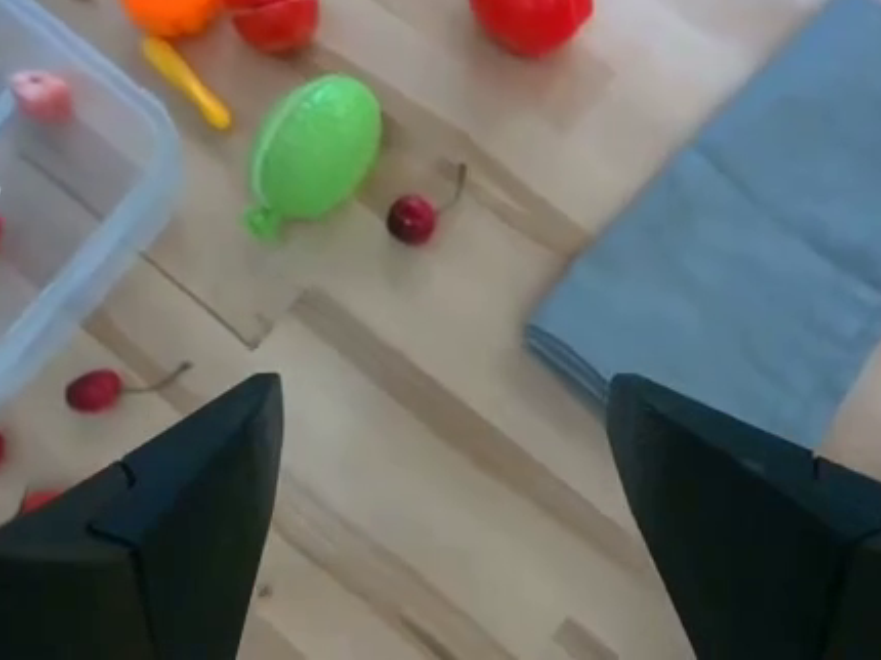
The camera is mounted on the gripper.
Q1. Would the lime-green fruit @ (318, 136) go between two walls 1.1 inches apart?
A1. no

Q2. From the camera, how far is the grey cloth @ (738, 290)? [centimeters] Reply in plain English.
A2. The camera sees the grey cloth @ (738, 290) at a depth of 30.5 centimeters.

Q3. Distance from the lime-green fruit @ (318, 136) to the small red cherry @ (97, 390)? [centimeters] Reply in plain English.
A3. The segment joining the small red cherry @ (97, 390) and the lime-green fruit @ (318, 136) has a length of 15.2 centimeters.

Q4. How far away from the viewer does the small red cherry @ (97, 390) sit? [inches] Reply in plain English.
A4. The camera is separated from the small red cherry @ (97, 390) by 11.9 inches.

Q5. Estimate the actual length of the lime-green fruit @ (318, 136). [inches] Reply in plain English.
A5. The span of the lime-green fruit @ (318, 136) along its longest direction is 3.2 inches.

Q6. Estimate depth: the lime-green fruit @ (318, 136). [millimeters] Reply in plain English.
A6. The range from the camera to the lime-green fruit @ (318, 136) is 289 millimeters.

